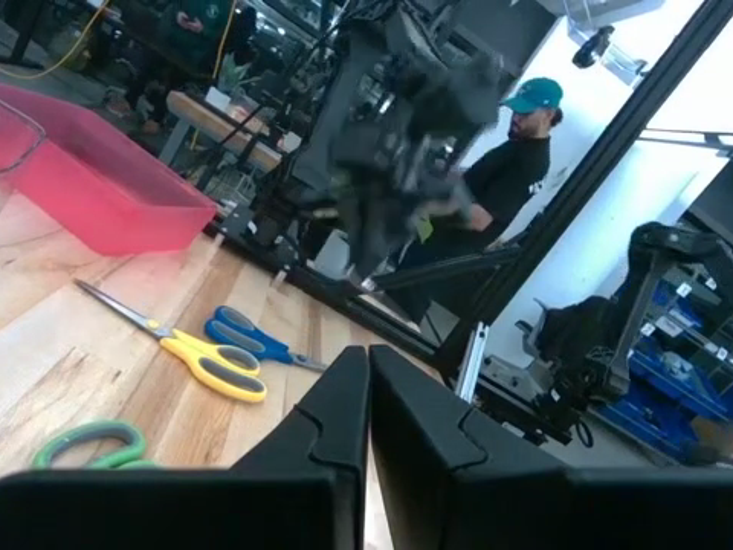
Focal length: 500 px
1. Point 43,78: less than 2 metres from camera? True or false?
False
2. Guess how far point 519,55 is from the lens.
4.25 metres
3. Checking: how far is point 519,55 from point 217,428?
4.57 metres
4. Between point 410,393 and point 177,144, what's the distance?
2.14 metres
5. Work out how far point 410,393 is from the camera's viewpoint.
0.08 metres
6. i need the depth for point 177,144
1.99 metres
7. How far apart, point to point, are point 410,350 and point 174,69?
3.37 metres
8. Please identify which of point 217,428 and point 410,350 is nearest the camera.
Point 217,428
